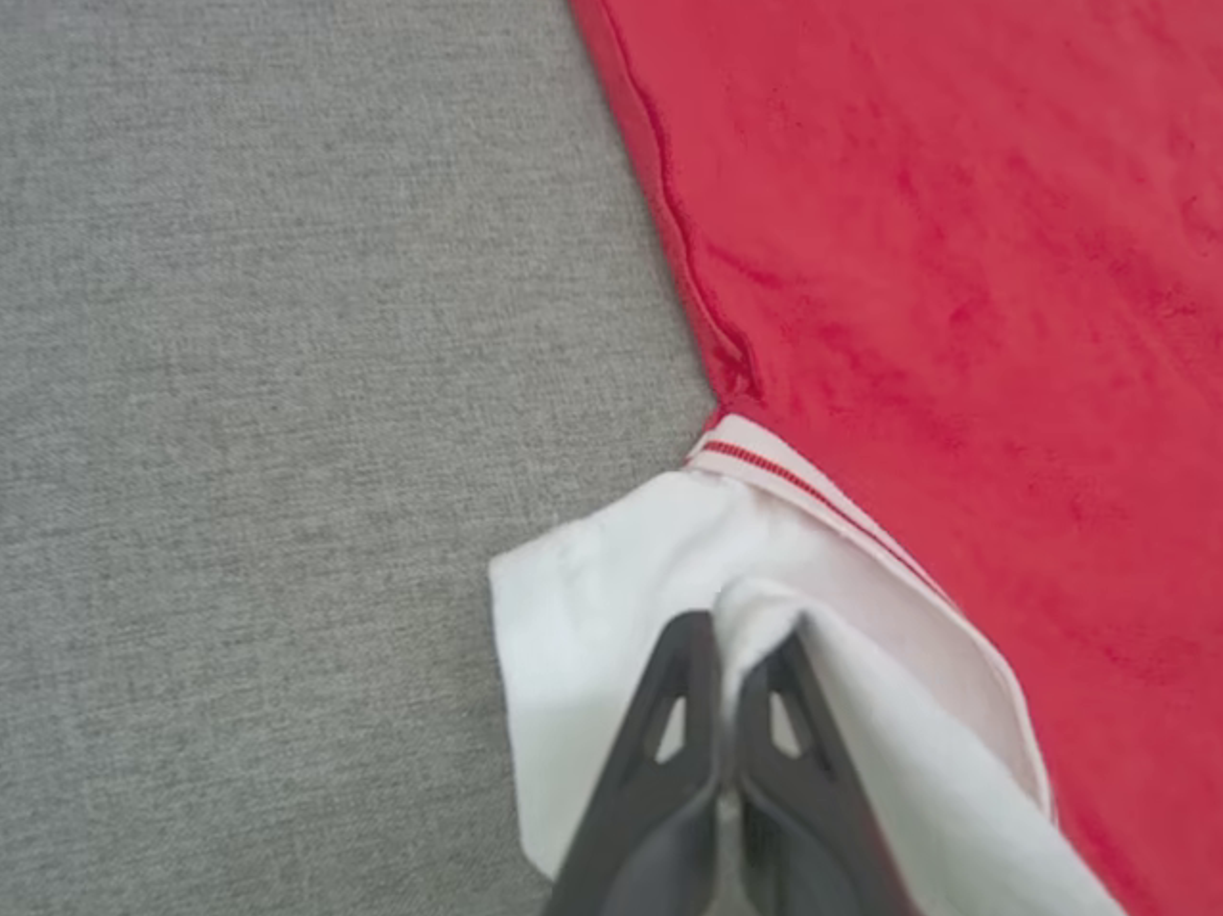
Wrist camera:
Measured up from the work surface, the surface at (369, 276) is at 0 inches.
